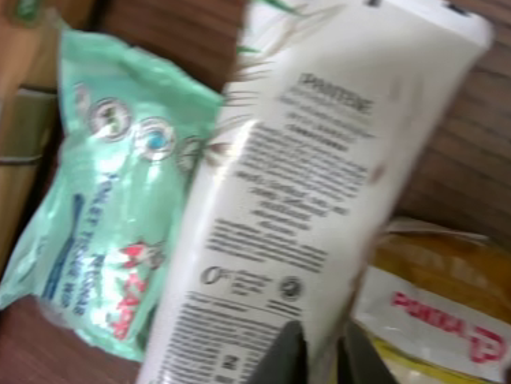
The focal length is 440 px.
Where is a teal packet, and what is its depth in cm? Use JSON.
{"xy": [137, 110], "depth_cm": 14.5}
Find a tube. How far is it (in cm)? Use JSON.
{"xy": [358, 49], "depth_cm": 12.3}
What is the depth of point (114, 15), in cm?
17.3
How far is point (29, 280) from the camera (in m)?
0.168
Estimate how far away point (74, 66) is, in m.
0.150
